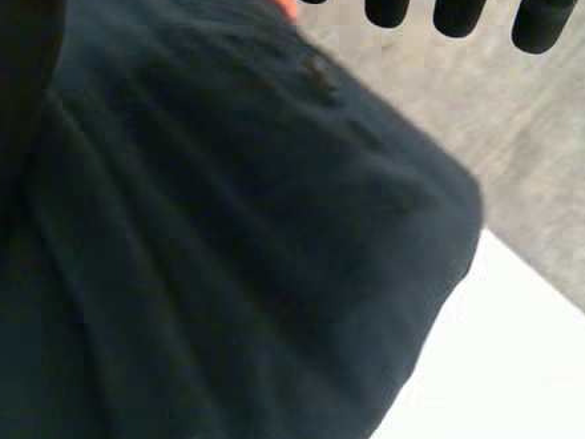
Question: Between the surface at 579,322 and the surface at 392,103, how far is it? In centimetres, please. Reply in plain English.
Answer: Measured in 3D, the distance from the surface at 392,103 to the surface at 579,322 is 36.5 cm.

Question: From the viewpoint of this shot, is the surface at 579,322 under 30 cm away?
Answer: no

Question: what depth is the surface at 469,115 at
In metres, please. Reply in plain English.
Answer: The distance between the lens and the surface at 469,115 is 0.677 m.

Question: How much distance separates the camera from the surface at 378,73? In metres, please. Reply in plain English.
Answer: Measured from the camera, the surface at 378,73 is 0.744 m away.

